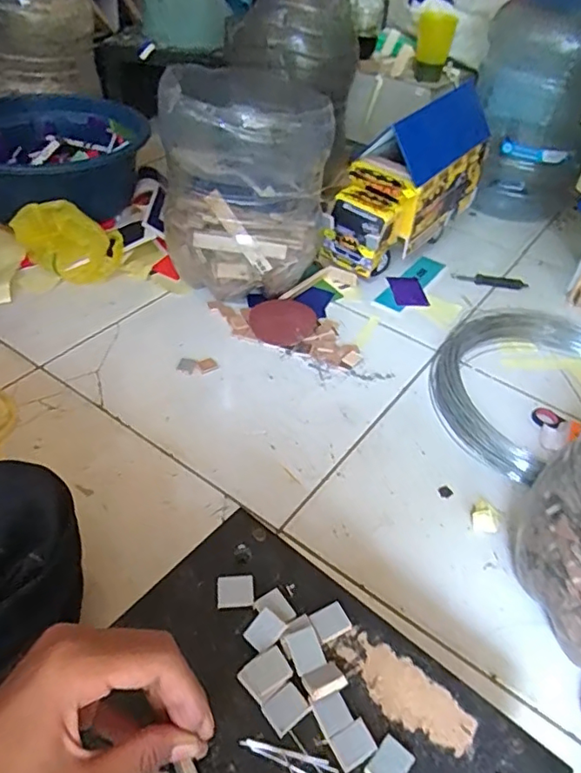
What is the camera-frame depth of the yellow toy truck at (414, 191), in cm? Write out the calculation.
Edge pixels: (322, 259), (480, 102)
True size parallel to the image plane: about 38.2 cm
Size in pixels = sqrt((480 - 322)^2 + (259 - 102)^2) = 223 px
Focal length: about 560 px
Distance from the camera = focal length * true size / size in pixels = 560 * 38.2 / 223 = 95.9 cm
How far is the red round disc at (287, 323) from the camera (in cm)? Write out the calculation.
Edge pixels: (248, 323), (318, 323)
True size parallel to the image plane: about 10.4 cm
Size in pixels = 318 - 248 = 70 px
Distance from the camera = focal length * true size / size in pixels = 560 * 10.4 / 70 = 83.2 cm
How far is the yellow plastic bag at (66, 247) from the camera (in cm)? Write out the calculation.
Edge pixels: (17, 212), (118, 271)
True size parallel to the image plane: about 18.4 cm
Size in pixels = sqrt((118 - 17)^2 + (271 - 212)^2) = 117 px
Distance from the camera = focal length * true size / size in pixels = 560 * 18.4 / 117 = 88.1 cm
